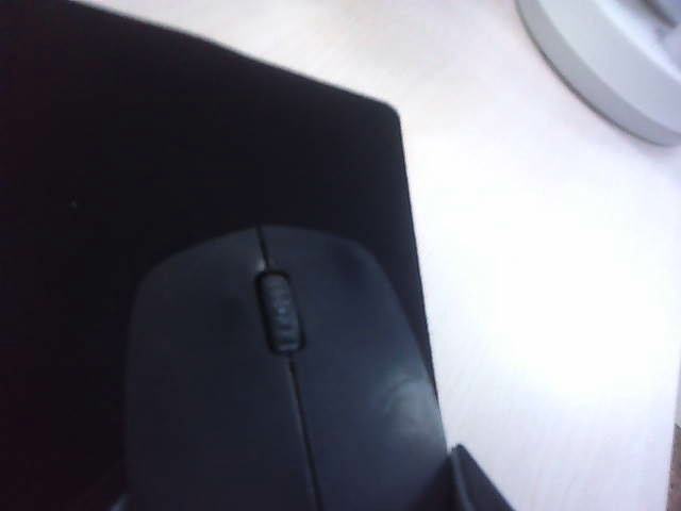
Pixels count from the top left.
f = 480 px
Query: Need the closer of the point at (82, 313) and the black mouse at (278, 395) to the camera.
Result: black mouse at (278, 395)
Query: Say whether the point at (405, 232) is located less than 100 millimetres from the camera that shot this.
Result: No.
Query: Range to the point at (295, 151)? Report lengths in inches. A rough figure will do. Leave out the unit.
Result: 8
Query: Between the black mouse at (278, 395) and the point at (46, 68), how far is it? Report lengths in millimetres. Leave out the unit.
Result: 157
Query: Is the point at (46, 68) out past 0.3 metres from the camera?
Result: No.
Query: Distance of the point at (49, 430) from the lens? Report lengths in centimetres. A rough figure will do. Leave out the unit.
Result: 12
